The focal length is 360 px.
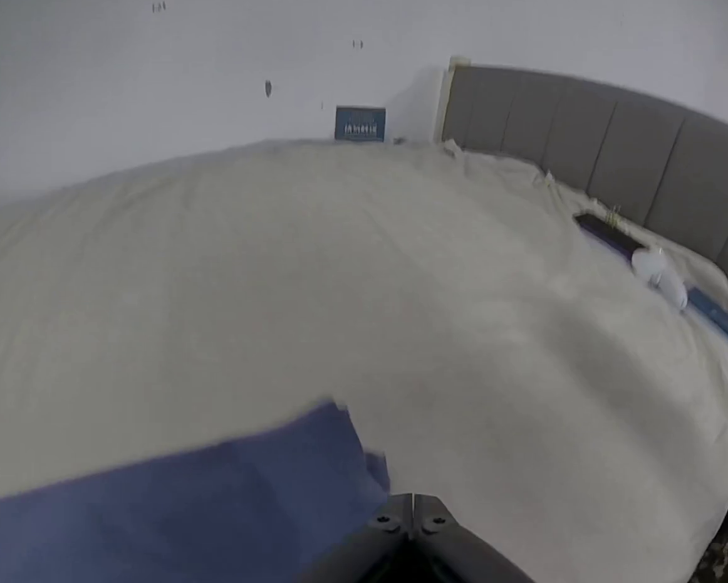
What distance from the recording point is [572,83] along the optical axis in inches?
25.64

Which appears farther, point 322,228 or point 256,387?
point 322,228

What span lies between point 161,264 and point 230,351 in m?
0.172

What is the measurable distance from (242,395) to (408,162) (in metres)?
0.711

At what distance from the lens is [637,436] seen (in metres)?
0.203

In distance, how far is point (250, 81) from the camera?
93.5cm

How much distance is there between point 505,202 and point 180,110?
928mm

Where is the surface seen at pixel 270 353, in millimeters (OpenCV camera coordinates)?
(-70, 44, 256)

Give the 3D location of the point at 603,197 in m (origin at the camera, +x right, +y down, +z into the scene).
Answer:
(0.495, -0.220, 0.628)

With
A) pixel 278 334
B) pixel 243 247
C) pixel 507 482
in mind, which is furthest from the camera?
pixel 243 247

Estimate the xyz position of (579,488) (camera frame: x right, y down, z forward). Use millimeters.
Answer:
(134, 122, 171)

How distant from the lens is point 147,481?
0.507ft

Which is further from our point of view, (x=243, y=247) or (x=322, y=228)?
(x=322, y=228)

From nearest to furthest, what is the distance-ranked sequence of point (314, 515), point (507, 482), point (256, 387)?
point (314, 515)
point (507, 482)
point (256, 387)

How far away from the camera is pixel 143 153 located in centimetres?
90.0

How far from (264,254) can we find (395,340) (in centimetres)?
18.3

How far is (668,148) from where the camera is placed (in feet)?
1.538

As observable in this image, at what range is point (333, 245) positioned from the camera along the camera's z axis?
0.405m

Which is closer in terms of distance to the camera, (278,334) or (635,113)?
(278,334)

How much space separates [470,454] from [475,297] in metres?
0.180

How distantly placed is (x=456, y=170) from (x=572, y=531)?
2.461ft

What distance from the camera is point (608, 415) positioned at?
0.727 ft

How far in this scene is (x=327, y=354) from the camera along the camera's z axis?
260 mm
